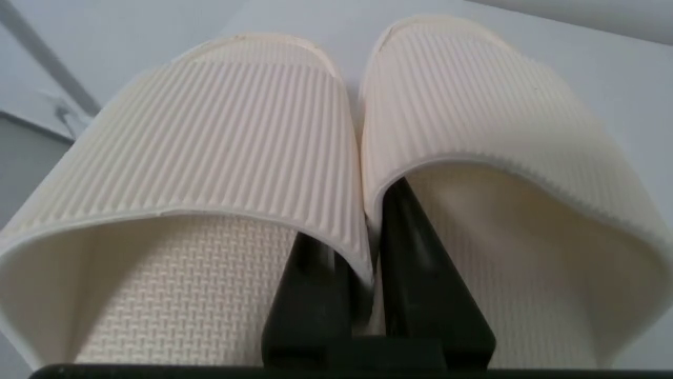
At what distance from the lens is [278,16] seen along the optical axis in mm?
348

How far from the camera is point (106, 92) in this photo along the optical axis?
1.965 ft

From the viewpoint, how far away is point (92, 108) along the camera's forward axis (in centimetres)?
67.0
